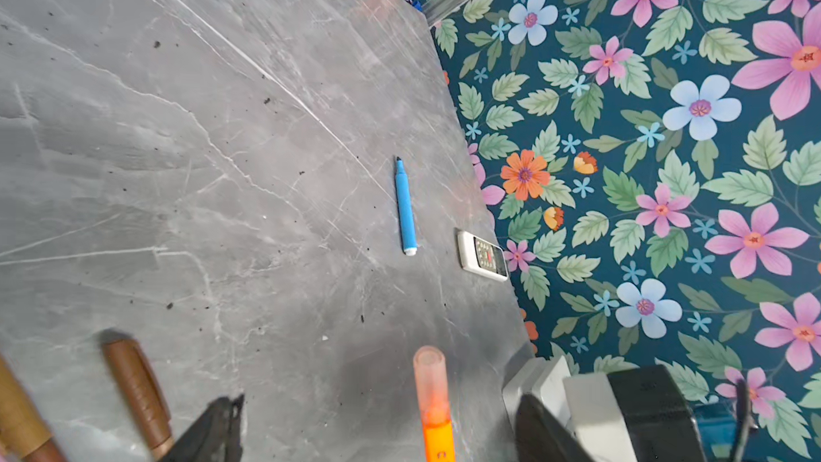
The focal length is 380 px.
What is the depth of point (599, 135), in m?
0.652
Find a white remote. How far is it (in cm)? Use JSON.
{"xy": [479, 255], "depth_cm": 57.4}
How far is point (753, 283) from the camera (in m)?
0.543
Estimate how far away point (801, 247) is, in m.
0.514
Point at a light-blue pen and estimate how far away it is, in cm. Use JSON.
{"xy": [399, 176], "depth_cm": 48.5}
